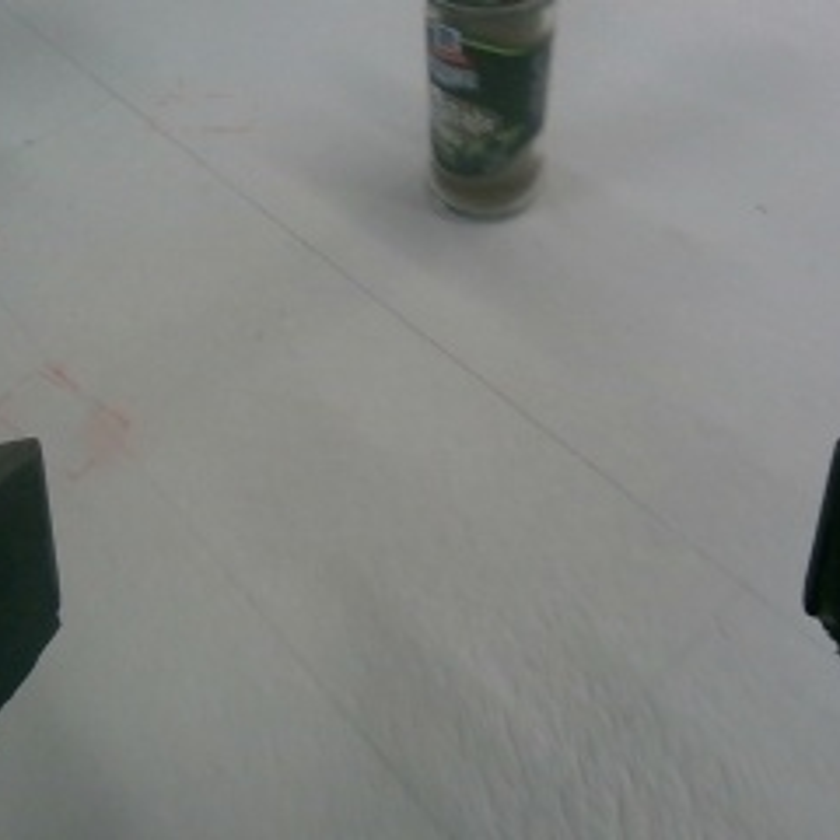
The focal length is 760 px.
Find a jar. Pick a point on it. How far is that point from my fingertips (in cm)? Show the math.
Where the fingertips would meet: at (418, 478), depth ≈ 11.2 cm
Jar: at (491, 110), depth ≈ 22.5 cm
Forward = object depth − fingertip depth = 22.5 − 11.2 = 11.3 cm
Right of the fingertips ≈ 3.1 cm
Down from the fingertips ≈ -10.1 cm
Distance = √(forward² + right² + down²) = √(11.3² + 3.1² + (-10.1)²) = 15.5 cm
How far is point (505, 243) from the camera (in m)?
0.256
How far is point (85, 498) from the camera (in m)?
0.219
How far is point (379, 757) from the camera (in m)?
0.173
